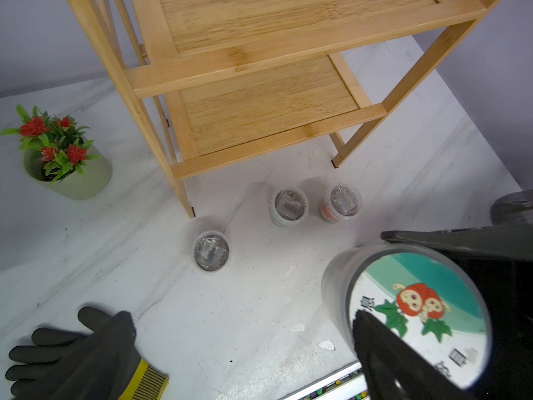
[request] how far sideways is the potted red plant from the tool tip
A) 0.282 m to the right
B) 0.282 m to the left
[reply] B)
[request] Horizontally speaking, is the black glove @ (77,365) right of the tool tip?
A) Yes
B) No
[reply] B)
